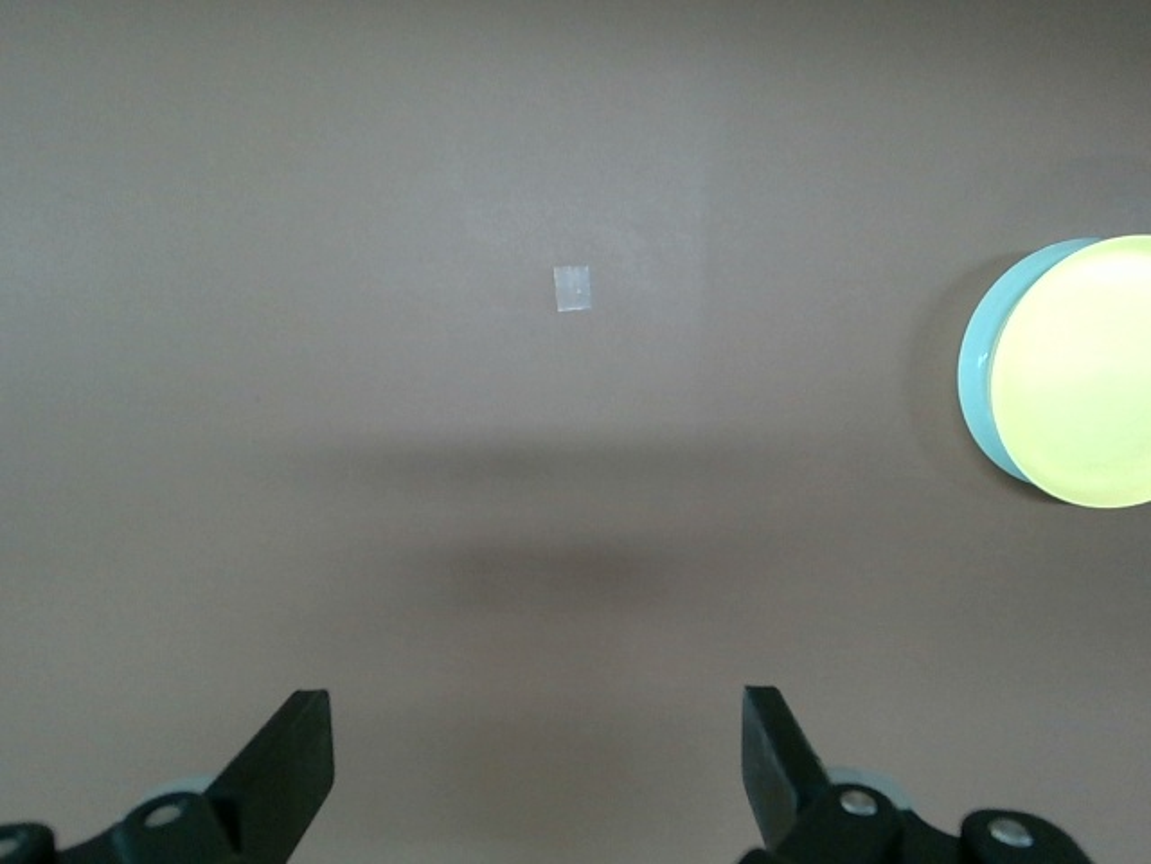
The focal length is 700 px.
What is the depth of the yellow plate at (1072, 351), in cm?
48.9
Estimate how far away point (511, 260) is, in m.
0.483
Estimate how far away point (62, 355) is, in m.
0.486
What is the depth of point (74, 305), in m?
0.481
